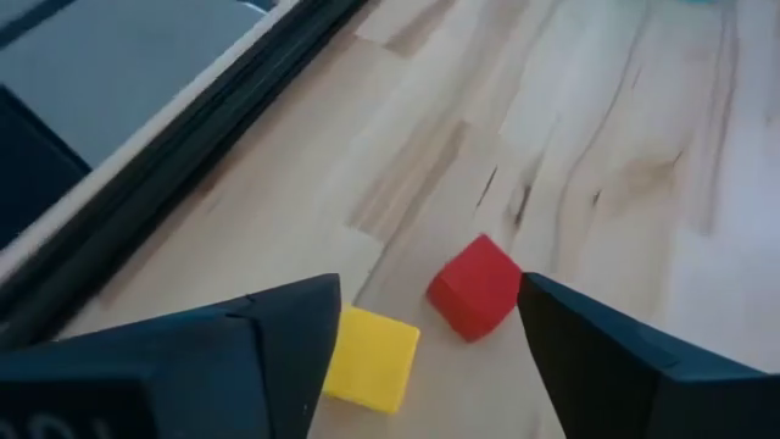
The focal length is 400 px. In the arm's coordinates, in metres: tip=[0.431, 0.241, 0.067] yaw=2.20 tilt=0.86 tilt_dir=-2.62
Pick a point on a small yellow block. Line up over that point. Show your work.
Small yellow block: at (369, 359)
Going straight down, the gripper lands at: (413, 322)
Gap right in the picture: about -0.014 m
Gap up in the picture: about -0.012 m
Picture right, in the arm's axes = (cos(yaw), sin(yaw)) = (cos(2.20), sin(2.20)) = (-0.589, 0.808)
Picture up, in the arm's axes = (-sin(yaw), cos(yaw)) = (-0.808, -0.589)
Move = gap right * picture right + gap up * picture up = -0.014 * (-0.589, 0.808) + (-0.012) * (-0.808, -0.589) = (0.018, -0.004) m
New position = tip + move = (0.431, 0.241) + (0.018, -0.004) = (0.449, 0.237) m
Distance to move = sqrt(0.018^2 + (-0.004)^2) = 0.018 m
Lined up before moving (within 0.02 m)? 0.018 < 0.02, so yes
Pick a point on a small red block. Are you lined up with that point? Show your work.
Small red block: at (474, 287)
Going straight down, the gripper lands at: (413, 322)
Gap right in the picture: about 0.027 m
Gap up in the picture: about 0.017 m
Picture right, in the arm's axes = (cos(yaw), sin(yaw)) = (cos(2.20), sin(2.20)) = (-0.589, 0.808)
Picture up, in the arm's axes = (-sin(yaw), cos(yaw)) = (-0.808, -0.589)
Move = gap right * picture right + gap up * picture up = 0.027 * (-0.589, 0.808) + 0.017 * (-0.808, -0.589) = (-0.030, 0.012) m
New position = tip + move = (0.431, 0.241) + (-0.030, 0.012) = (0.401, 0.253) m
Distance to move = sqrt((-0.030)^2 + 0.012^2) = 0.032 m
Lined up (within 0.02 m)? 0.032 >= 0.02, so no
